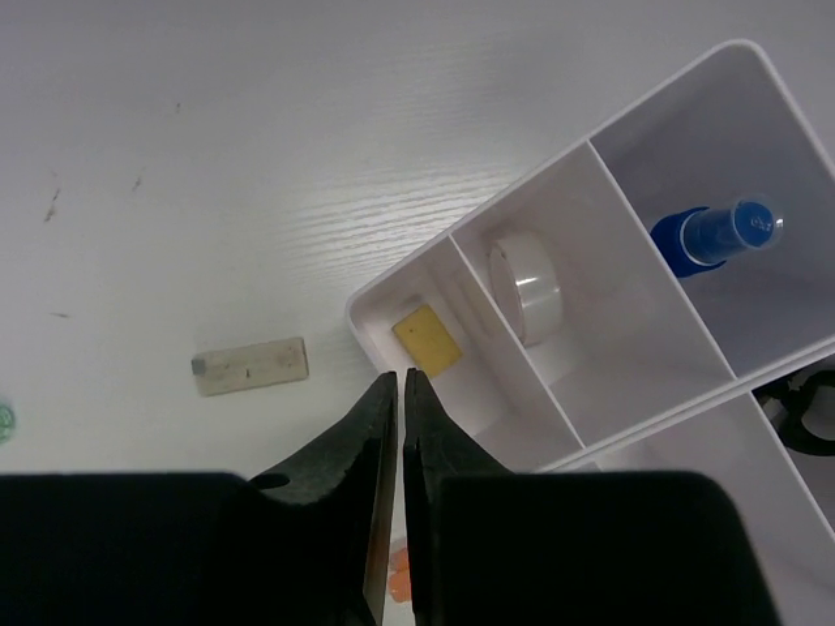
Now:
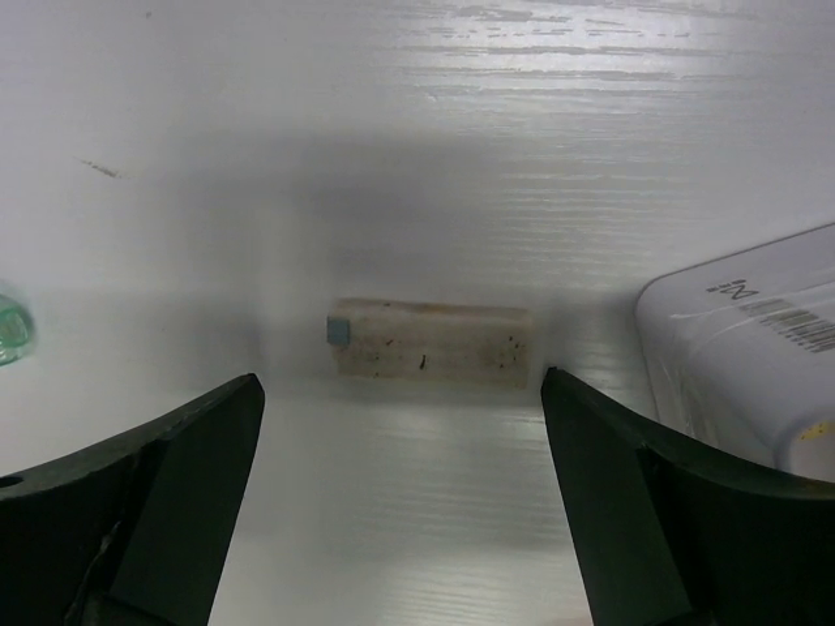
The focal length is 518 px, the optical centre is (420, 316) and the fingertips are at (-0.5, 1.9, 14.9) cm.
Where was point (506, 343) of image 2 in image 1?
[288, 351]
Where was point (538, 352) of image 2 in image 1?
[308, 355]
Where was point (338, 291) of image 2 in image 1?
[199, 348]
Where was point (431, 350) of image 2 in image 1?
[250, 365]
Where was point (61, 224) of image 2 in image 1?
[36, 349]
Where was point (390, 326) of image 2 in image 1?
[226, 356]
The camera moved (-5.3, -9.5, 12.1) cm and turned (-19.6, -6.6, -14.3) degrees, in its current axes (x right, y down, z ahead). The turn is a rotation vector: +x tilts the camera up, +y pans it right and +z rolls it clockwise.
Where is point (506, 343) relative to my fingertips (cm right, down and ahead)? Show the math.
In image 1: (288, 351)
Lens distortion: small
With the camera's turn undone = (288, 351) rotated by (19.6, 6.6, 14.3) degrees = (363, 145)
Shift in y = 145 - 343 = -198 px
Pixels from centre = 145 - 316 = -171 px
Depth = (focal length * move down - pixels from centre * move ahead) / shift = (518 * (-9.5) - (-171) * 12.1) / (-198) = (-4921 - (-2069.1)) / (-198) = -2851.9 / (-198) = 14.4 cm
Right of the camera = (x - centre x) * depth / focal length = (506 - 420) * 14.4 / 518 = 2.4 cm
Down from the camera = (y - centre y) * depth / focal length = (343 - 316) * 14.4 / 518 = 0.8 cm
From the fingertips = (right, down, depth) - fingertips = (2.4, 0.8, 14.4) - (-0.5, 1.9, 14.9) = (2.9, -1.1, -0.5) cm
Between the fingers? maybe
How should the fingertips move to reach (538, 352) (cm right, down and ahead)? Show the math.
In image 1: (308, 355)
Lens distortion: small
With the camera's turn undone = (308, 355) rotated by (19.6, 6.6, 14.3) degrees = (382, 154)
Shift in y = 154 - 352 = -198 px
Pixels from centre = 154 - 316 = -162 px
Depth = (focal length * move down - pixels from centre * move ahead) / shift = (518 * (-9.5) - (-162) * 12.1) / (-198) = (-4921 - (-1960.2)) / (-198) = -2960.8 / (-198) = 15.0 cm
Right of the camera = (x - centre x) * depth / focal length = (538 - 420) * 15.0 / 518 = 3.4 cm
Down from the camera = (y - centre y) * depth / focal length = (352 - 316) * 15.0 / 518 = 1.0 cm
From the fingertips = (right, down, depth) - fingertips = (3.4, 1.0, 15.0) - (-0.5, 1.9, 14.9) = (3.9, -0.9, 0.1) cm
Between the fingers? maybe
